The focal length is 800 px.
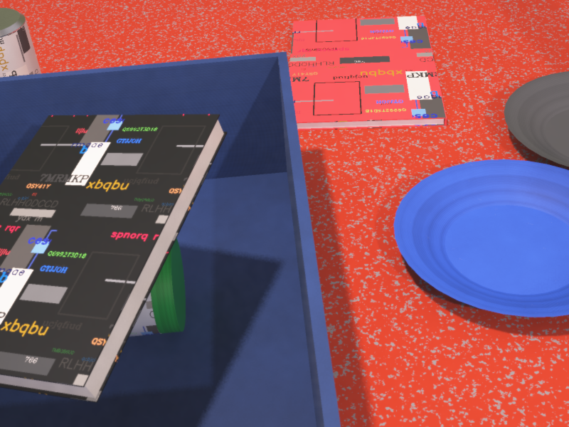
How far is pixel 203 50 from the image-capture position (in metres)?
0.939

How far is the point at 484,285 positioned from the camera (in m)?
0.597

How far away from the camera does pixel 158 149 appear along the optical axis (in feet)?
1.677

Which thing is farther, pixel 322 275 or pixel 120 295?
pixel 322 275

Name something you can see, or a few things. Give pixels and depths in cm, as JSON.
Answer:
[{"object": "book", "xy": [365, 74], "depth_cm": 85.0}]

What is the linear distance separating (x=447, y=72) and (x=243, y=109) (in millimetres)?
280

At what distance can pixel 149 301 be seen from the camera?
1.765ft

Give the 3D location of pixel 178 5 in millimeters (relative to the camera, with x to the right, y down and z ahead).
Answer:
(-140, -273, 1048)

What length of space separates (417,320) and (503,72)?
1.252 feet

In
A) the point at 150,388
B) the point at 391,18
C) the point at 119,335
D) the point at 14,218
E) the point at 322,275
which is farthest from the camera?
the point at 391,18

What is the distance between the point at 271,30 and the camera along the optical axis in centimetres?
97.1

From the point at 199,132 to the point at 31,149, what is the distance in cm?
12.6

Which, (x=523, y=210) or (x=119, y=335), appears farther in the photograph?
(x=523, y=210)

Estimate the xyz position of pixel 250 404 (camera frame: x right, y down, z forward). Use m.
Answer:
(-0.023, 0.126, 0.526)

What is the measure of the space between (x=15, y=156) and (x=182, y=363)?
0.880 ft

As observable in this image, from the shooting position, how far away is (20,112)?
2.214ft

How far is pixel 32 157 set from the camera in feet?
1.780

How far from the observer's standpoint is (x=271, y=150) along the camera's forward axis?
0.715m
